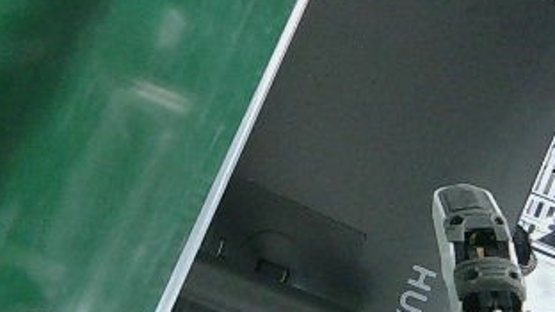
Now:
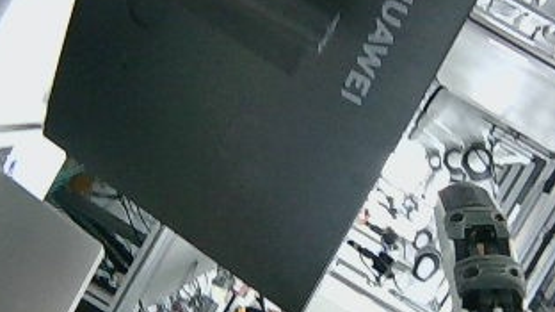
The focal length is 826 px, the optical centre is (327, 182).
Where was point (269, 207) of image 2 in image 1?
out of view
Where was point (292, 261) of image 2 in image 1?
out of view
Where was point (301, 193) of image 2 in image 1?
out of view
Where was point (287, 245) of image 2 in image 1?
out of view
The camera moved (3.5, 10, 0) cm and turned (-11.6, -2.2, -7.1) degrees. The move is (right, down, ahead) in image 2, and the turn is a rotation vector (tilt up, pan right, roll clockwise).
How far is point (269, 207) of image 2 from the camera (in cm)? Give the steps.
In image 1: out of view, so can't triangulate
Estimated depth ~ 73.5 cm
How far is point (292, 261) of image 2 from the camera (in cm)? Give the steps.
In image 1: out of view, so can't triangulate
Estimated depth ~ 75.1 cm
